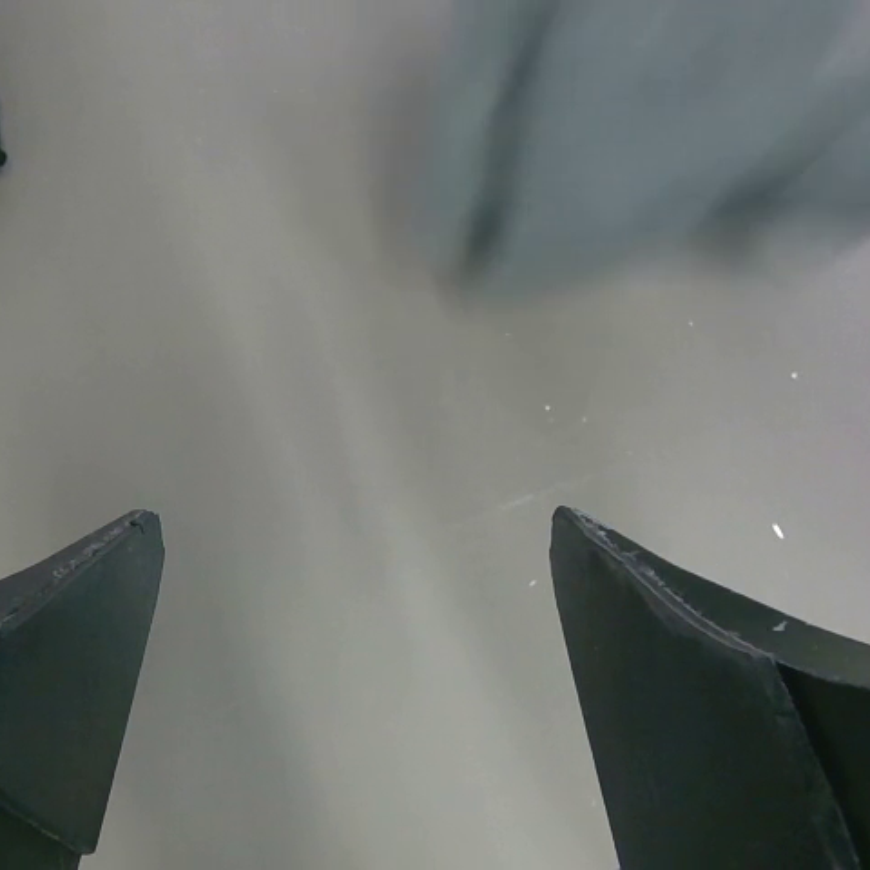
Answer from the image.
To bring the tool in line with the grey cloth seen at column 606, row 127, nudge it right.
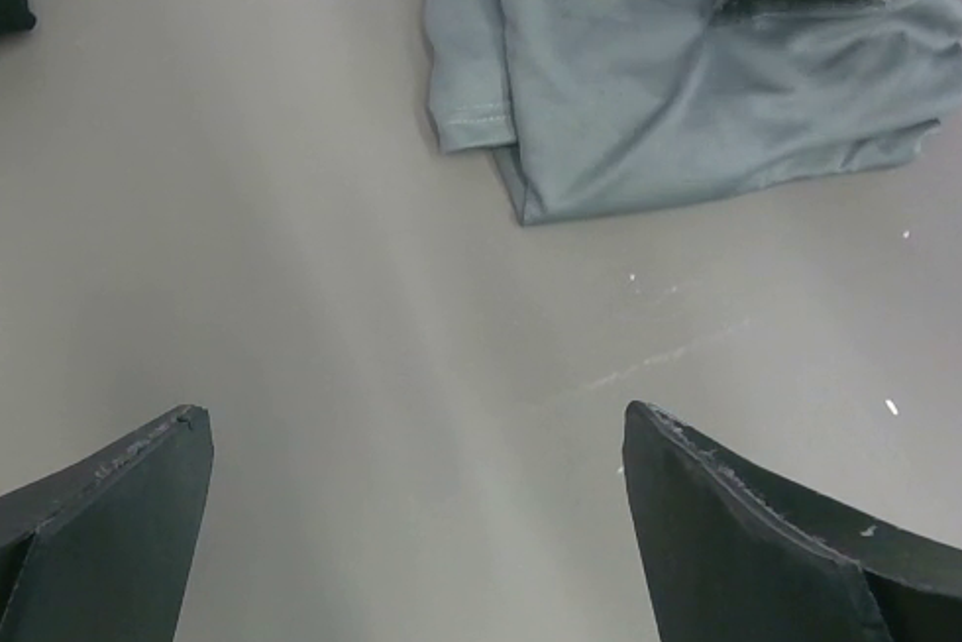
To bring the tool in line with the grey cloth seen at column 584, row 57, nudge it right.
